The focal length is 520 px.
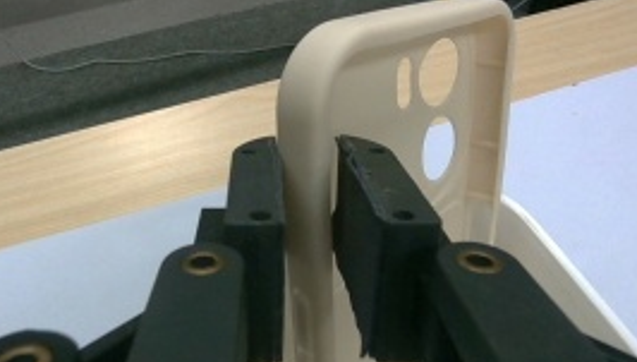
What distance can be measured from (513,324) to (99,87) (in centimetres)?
133.7

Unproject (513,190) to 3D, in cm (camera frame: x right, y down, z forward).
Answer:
(10.3, 0.5, 29.1)

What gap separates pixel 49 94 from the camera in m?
1.219

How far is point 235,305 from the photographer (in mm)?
63

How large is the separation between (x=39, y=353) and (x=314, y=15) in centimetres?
149.9

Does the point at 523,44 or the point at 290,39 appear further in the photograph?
the point at 290,39

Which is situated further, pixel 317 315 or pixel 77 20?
pixel 77 20

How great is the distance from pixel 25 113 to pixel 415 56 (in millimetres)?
1277

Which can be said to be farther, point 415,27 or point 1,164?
point 1,164

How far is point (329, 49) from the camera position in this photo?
9.7 centimetres

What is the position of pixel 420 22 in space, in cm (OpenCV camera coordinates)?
(2.5, -3.9, 12.7)

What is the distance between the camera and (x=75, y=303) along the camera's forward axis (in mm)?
233

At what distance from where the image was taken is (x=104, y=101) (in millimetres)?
1214

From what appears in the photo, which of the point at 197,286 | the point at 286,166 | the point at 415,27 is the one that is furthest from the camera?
the point at 415,27

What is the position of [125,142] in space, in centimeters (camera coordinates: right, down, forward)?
(-12.5, -2.5, 32.6)

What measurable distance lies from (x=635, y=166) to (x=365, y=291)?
27.8 centimetres

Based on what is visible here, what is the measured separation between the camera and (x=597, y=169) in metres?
0.303

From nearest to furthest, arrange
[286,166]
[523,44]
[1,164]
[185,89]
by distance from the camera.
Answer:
[286,166]
[1,164]
[523,44]
[185,89]

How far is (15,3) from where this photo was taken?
1.459m

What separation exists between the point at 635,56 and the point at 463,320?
414 millimetres

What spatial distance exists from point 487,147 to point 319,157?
4.13 inches

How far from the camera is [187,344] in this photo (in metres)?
0.056

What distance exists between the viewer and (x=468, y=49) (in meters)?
0.172
